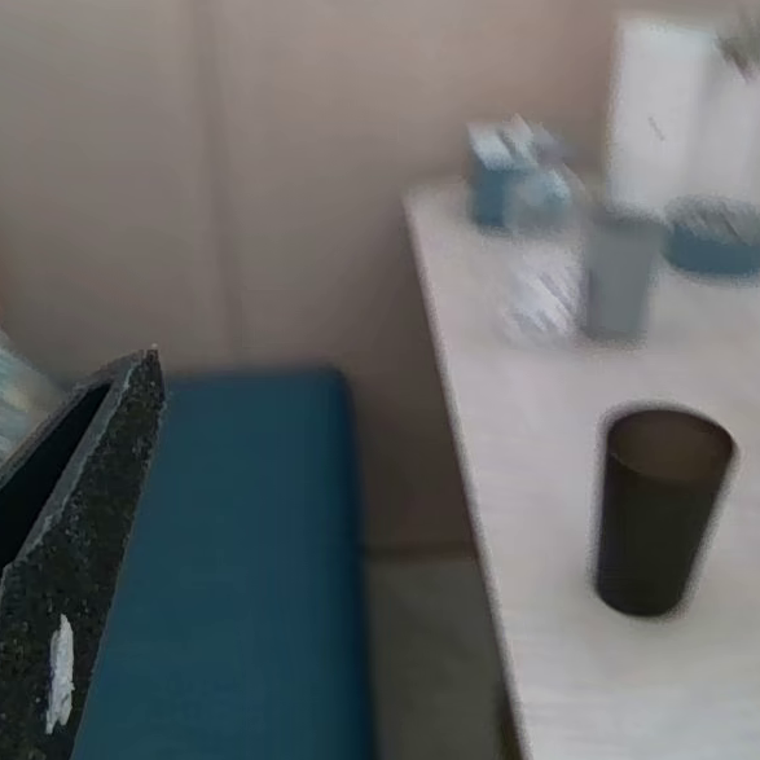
the cup len (inches)	4.9
the cup grip opening (inches)	2.4
the cup camera range (inches)	17.9
